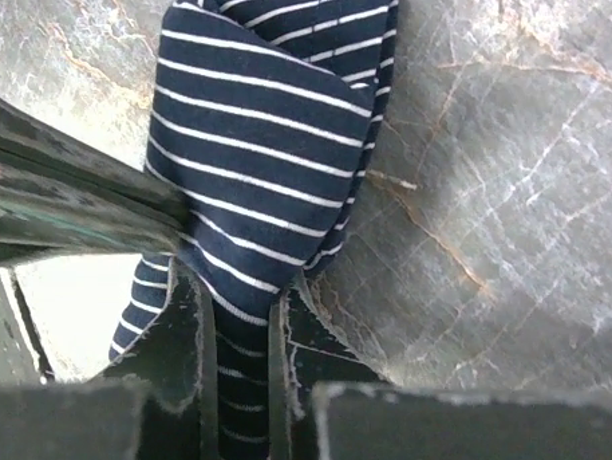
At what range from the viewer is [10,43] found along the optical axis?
219 millimetres

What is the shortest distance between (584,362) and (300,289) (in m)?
0.063

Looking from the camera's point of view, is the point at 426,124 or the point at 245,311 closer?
the point at 245,311

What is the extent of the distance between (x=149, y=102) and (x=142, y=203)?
7.7 cm

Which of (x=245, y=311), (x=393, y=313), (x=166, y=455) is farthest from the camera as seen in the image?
(x=393, y=313)

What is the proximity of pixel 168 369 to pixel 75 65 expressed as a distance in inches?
6.18

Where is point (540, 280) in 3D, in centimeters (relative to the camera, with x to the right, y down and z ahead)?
(5.1, 1.1, 13.1)

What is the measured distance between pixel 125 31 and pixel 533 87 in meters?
0.128

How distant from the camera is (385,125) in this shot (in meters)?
0.144

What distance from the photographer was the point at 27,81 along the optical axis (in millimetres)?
215

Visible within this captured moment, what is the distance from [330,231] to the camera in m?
0.137

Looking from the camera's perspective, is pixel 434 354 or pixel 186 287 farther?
pixel 434 354

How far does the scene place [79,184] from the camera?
0.107m

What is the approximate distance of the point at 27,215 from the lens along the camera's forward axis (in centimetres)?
10.8

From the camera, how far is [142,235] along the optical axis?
0.381ft

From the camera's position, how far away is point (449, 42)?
5.26 inches

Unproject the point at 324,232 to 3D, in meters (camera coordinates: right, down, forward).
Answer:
(0.004, 0.000, 0.123)

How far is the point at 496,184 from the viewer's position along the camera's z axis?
5.23 inches

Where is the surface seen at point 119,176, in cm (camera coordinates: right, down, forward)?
(-3.7, -1.1, 11.3)

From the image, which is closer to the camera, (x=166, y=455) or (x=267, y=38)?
(x=166, y=455)

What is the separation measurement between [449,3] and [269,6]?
0.041 m

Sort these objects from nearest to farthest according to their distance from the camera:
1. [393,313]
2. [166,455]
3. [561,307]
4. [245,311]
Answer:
[166,455], [245,311], [561,307], [393,313]
